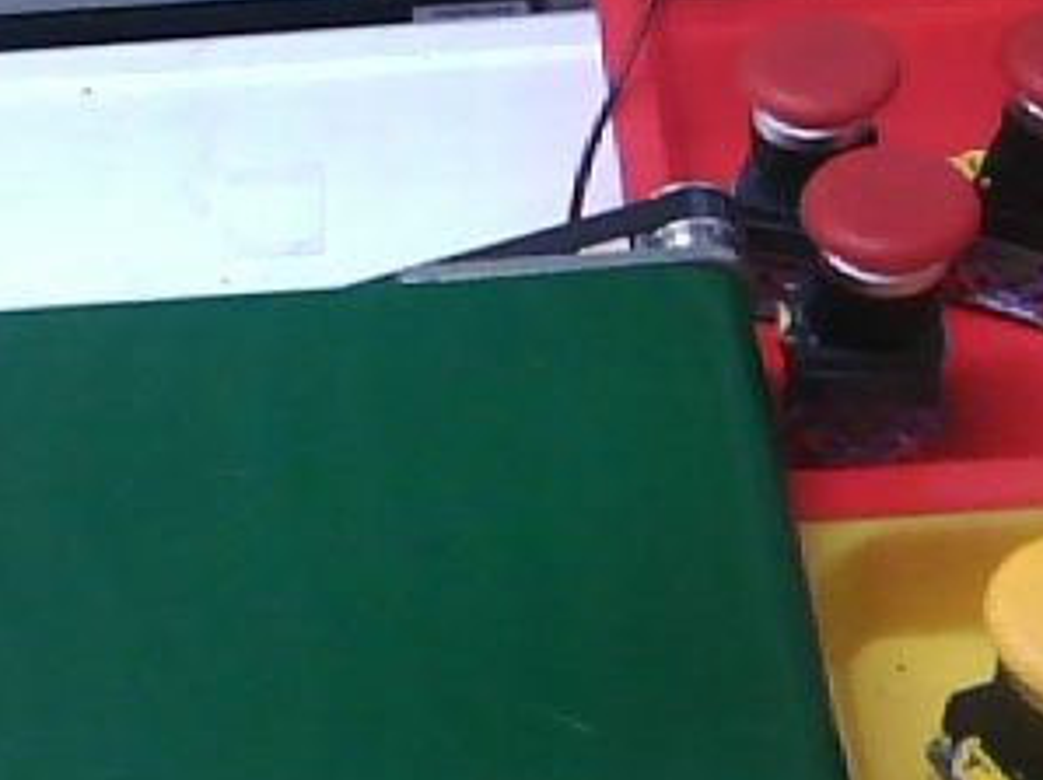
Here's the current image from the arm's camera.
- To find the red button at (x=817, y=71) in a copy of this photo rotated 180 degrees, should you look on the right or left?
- left
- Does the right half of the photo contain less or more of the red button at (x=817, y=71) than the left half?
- more
